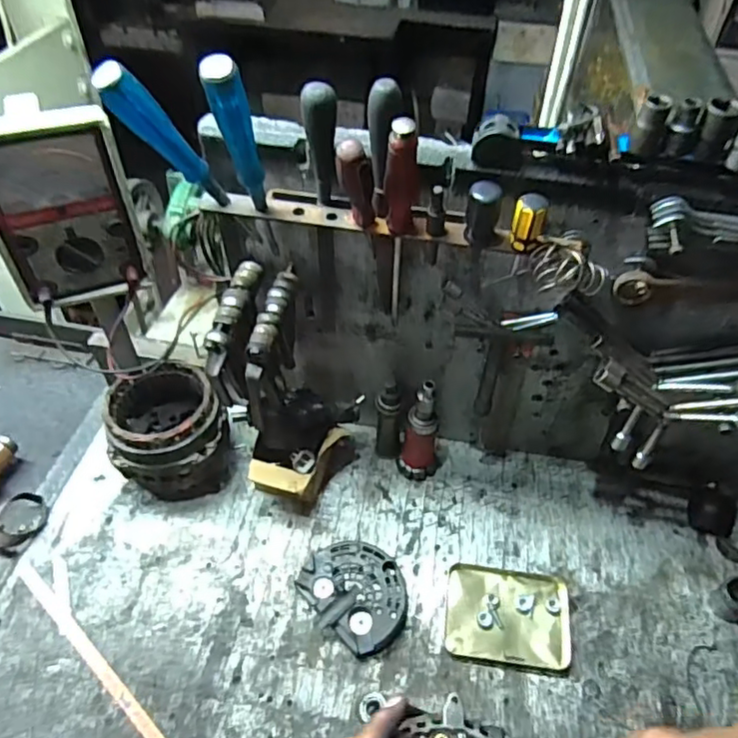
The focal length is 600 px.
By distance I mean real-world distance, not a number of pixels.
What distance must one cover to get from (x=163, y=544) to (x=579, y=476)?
0.507 m

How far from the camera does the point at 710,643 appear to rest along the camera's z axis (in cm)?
62.0

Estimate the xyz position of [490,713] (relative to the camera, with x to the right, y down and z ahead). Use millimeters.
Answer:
(117, 330, 576)

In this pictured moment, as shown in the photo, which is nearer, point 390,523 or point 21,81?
point 390,523

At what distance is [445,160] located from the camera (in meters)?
0.492

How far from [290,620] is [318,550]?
79 millimetres

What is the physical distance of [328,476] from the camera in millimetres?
749

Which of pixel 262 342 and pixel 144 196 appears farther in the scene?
pixel 144 196

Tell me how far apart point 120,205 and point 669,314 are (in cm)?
52.4

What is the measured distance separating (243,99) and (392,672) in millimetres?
535

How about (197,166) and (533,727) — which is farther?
(533,727)

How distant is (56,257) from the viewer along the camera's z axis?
571 mm

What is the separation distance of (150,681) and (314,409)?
0.311m

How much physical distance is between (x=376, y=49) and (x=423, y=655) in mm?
2363

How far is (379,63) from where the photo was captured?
7.981 feet

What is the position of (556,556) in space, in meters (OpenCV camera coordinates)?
(0.214, 0.214, 0.681)

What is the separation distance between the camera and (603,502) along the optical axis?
73.2 centimetres

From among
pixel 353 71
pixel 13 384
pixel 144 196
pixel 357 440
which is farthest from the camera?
pixel 353 71

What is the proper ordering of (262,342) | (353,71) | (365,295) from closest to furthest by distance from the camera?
(262,342) < (365,295) < (353,71)

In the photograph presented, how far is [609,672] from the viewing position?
23.55 inches

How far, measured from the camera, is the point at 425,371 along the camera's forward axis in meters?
0.689

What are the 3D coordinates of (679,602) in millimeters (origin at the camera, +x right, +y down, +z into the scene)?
(338, 254, 649)

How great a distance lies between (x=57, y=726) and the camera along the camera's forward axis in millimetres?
571
